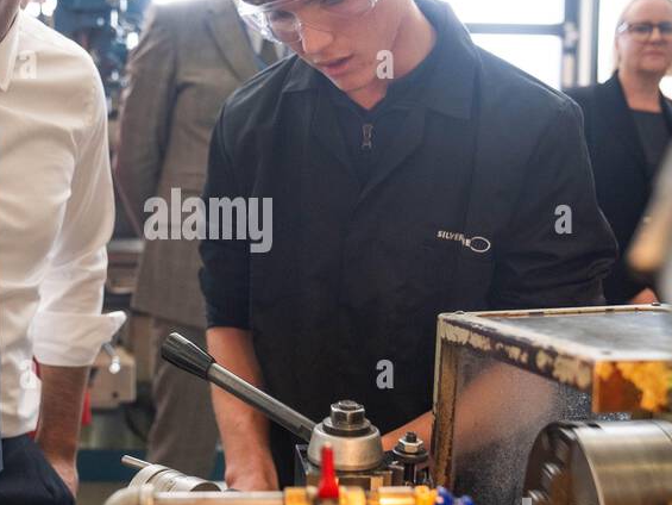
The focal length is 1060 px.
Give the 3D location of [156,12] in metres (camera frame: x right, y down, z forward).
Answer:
(-0.45, -0.60, 2.64)

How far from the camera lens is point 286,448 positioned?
1.46 m

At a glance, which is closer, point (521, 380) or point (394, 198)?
point (521, 380)

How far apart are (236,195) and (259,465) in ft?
1.15

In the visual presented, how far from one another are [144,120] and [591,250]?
1.56 meters

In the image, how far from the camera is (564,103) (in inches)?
52.7

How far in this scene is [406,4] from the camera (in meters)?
1.30

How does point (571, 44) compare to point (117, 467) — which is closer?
point (117, 467)

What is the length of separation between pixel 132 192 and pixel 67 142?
1.38 metres

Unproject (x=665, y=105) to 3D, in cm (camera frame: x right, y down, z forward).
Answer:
(81, -36, 278)

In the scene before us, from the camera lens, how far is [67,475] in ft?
4.69

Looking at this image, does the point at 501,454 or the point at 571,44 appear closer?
the point at 501,454

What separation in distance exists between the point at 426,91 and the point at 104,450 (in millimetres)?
2228

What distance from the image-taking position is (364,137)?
1.32 m

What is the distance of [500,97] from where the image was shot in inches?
52.0

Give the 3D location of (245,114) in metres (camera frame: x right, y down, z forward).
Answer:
(-0.12, -0.18, 1.39)

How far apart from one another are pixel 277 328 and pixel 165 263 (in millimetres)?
1347

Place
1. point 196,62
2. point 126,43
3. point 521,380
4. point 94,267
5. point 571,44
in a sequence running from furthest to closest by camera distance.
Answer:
1. point 571,44
2. point 126,43
3. point 196,62
4. point 94,267
5. point 521,380

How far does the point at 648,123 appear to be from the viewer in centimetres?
271

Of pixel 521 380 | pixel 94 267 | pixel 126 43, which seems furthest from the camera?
pixel 126 43

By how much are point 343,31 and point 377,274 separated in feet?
0.95

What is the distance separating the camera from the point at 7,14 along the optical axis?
1.21 m

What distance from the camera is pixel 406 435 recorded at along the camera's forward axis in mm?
1040
